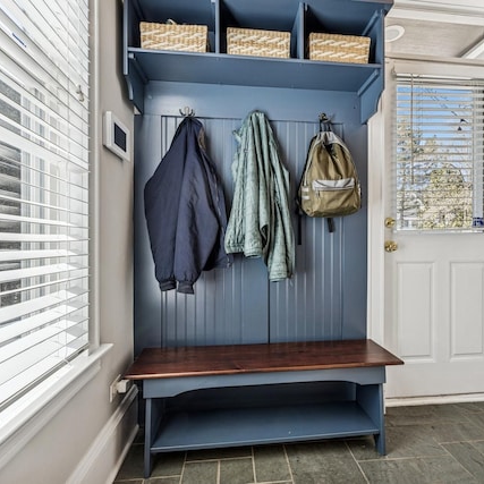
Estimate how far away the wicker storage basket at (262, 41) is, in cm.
162.5
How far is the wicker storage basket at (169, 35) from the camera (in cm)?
156.2
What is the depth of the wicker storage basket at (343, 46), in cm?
167.3
